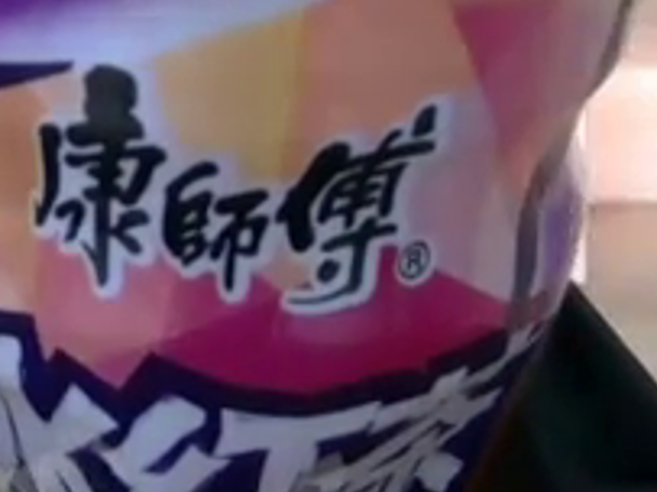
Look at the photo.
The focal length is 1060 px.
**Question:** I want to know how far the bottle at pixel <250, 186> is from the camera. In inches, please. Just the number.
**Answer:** 2.6

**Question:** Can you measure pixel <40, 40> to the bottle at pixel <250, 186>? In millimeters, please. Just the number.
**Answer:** 16

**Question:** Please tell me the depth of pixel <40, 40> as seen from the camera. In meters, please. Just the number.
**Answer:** 0.060

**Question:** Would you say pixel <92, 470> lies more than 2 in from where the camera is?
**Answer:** Yes.

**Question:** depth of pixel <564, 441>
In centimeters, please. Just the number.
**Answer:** 9.1

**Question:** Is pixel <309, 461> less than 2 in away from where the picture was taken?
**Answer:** No.

